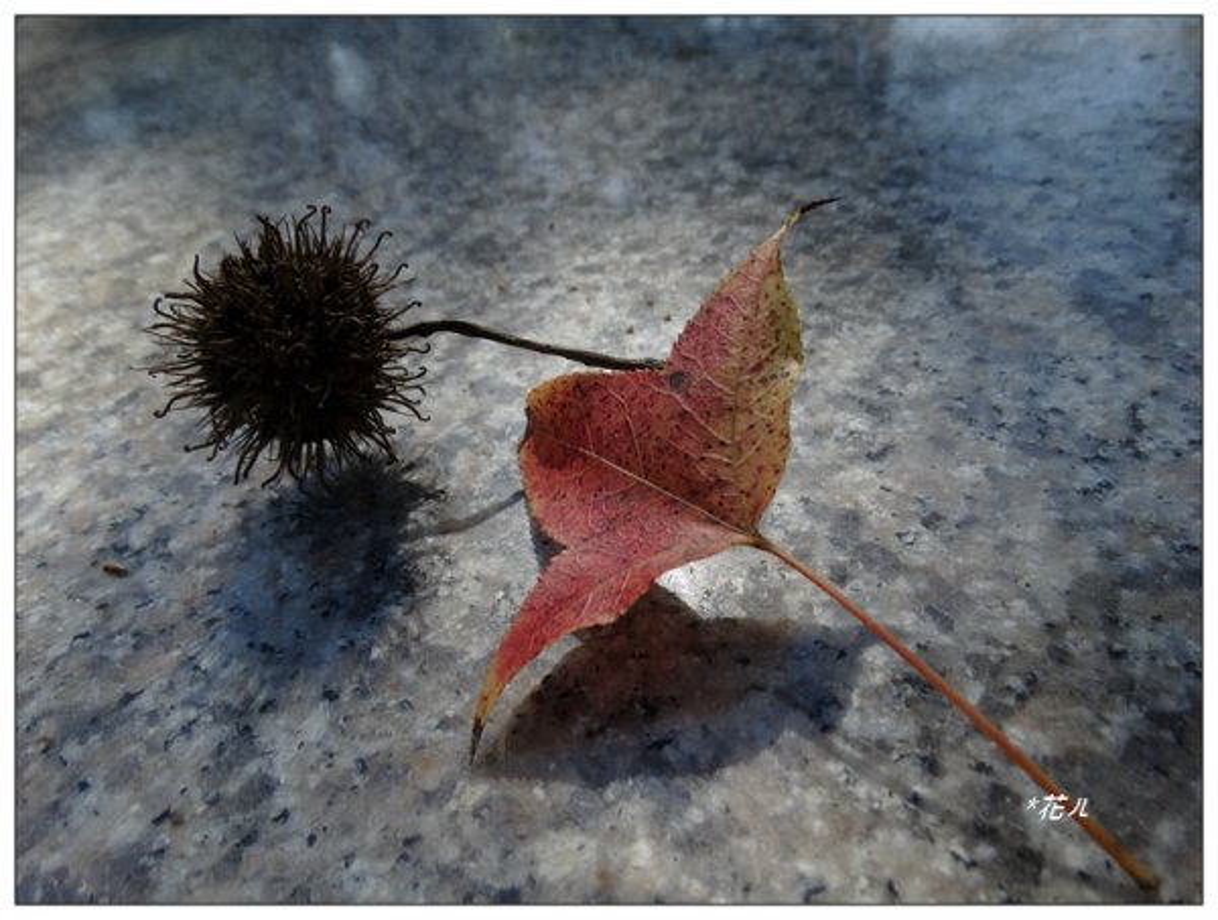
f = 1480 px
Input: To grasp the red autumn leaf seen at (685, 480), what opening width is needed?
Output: 7.2cm
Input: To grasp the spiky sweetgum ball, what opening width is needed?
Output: 3.4cm
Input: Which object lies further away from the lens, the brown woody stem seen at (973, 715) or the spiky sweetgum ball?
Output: the spiky sweetgum ball
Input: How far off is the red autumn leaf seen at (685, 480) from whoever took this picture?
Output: 16.2cm
